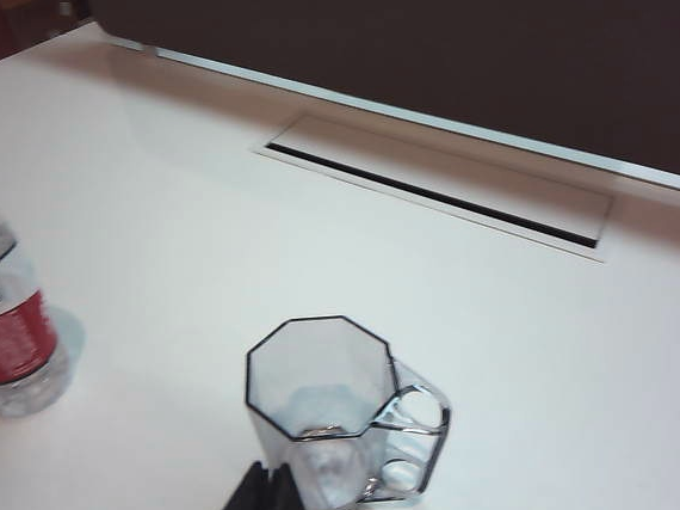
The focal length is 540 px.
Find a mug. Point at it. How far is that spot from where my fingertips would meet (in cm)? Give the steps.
Where the fingertips would meet: pixel (273, 486), depth ≈ 9.6 cm
Mug: pixel (342, 413), depth ≈ 36.8 cm
Ahead = object depth − fingertip depth = 36.8 − 9.6 = 27.2 cm
Right of the fingertips ≈ 2.2 cm
Down from the fingertips ≈ 5.7 cm
Straight-line distance = √(ahead² + right² + down²) = √(27.2² + 2.2² + 5.7²) = 27.9 cm
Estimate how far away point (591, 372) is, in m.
0.401
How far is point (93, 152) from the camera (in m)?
0.644
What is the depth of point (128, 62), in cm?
83.6
